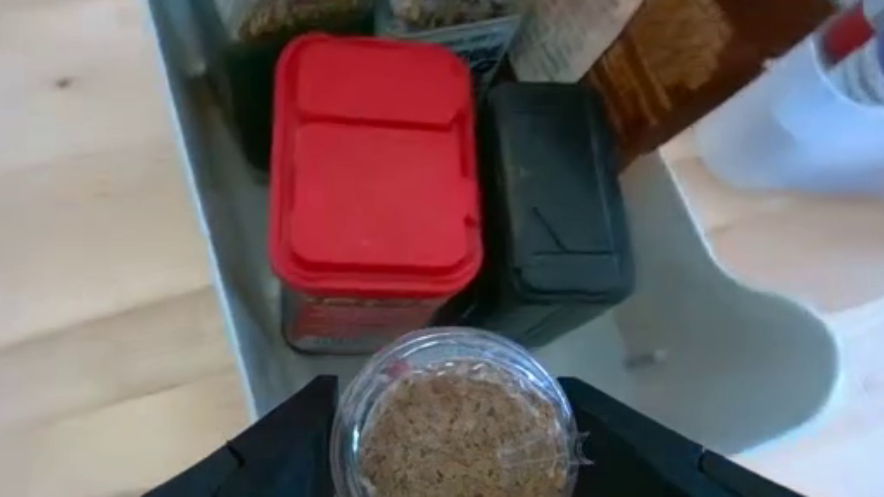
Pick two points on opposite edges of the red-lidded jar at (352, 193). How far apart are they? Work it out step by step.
True size ≈ 4.7 cm
Endpoints: (270, 193), (479, 193)
Apparent size = 479 - 270 = 209 px
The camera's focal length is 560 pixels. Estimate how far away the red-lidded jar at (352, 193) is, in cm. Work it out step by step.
Depth = focal length * true size / apparent size = 560 * 4.7 / 209 = 12.6 cm
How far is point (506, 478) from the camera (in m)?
0.084
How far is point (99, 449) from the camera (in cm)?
18.0
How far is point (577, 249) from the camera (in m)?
0.129
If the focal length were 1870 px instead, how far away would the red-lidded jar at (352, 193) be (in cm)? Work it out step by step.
Depth = focal length * true size / apparent size = 1870 * 4.7 / 209 = 42.1 cm
